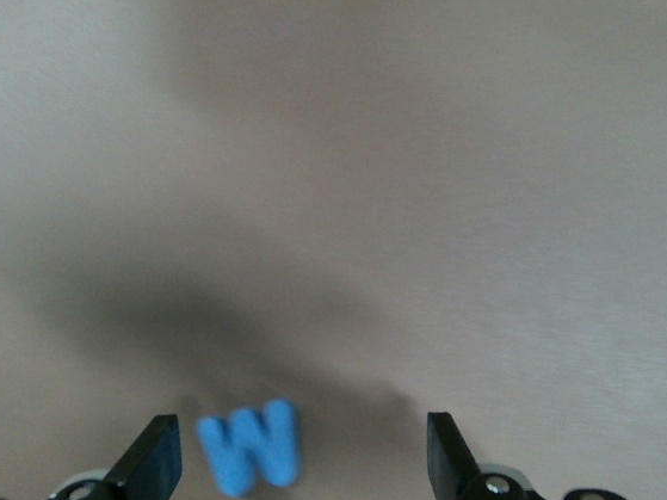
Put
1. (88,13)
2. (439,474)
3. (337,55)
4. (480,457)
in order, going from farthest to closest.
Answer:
(88,13) → (337,55) → (480,457) → (439,474)

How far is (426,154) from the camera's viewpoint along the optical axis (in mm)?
195

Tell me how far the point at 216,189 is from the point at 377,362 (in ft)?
0.342

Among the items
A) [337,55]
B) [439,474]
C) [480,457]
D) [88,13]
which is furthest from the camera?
[88,13]

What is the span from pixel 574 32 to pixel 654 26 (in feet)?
0.100

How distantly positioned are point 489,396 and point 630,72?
14.3 centimetres

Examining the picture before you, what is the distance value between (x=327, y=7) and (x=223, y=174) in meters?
0.092

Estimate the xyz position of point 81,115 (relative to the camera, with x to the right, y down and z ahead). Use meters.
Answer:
(-0.125, -0.067, 0.229)

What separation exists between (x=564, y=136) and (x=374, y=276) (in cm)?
9.6

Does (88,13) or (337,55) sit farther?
(88,13)

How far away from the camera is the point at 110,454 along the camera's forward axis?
0.645ft

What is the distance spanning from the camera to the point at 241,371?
0.633 ft

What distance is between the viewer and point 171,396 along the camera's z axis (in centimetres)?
19.6

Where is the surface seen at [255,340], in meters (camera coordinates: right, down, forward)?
(-0.033, 0.038, 0.194)

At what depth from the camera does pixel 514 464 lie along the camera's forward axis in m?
0.169

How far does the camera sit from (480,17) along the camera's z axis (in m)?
0.202

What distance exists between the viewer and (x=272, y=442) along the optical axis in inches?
6.96

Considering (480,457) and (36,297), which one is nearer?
(480,457)

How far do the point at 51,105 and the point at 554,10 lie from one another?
0.792ft

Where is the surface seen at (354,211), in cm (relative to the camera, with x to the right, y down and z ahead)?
(0.9, -1.6, 19.6)

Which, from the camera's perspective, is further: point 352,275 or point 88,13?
point 88,13

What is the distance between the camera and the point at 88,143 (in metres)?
0.225

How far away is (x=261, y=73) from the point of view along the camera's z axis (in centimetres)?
21.5
